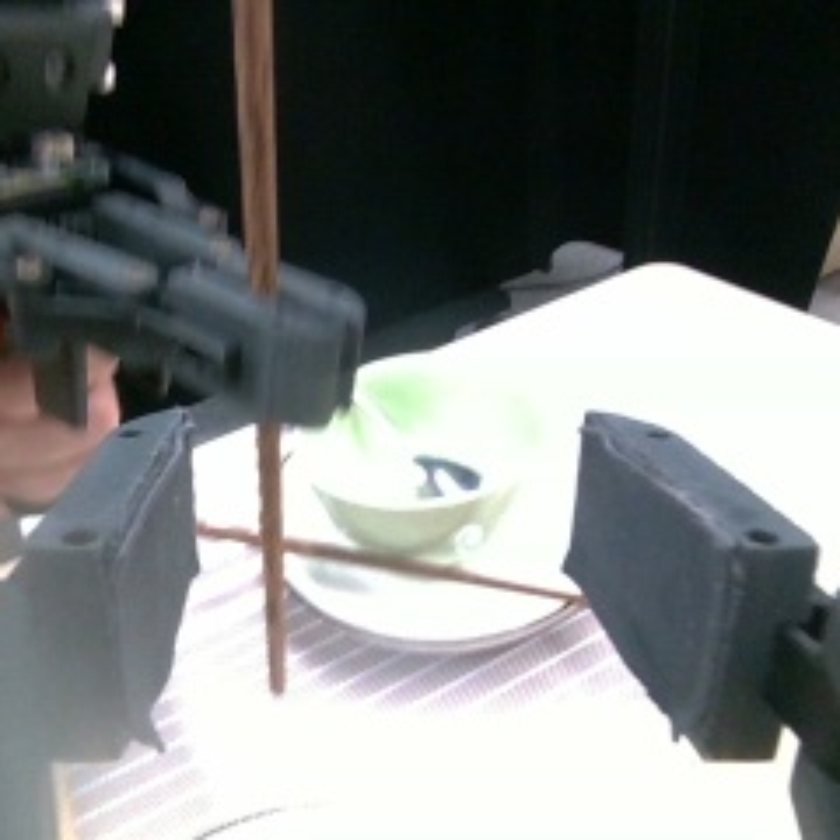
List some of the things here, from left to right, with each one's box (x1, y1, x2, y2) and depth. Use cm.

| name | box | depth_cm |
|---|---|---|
| striped placemat | [66, 542, 644, 840] | 32.3 |
| white plate | [284, 441, 578, 651] | 38.6 |
| light green bowl | [294, 354, 539, 564] | 39.9 |

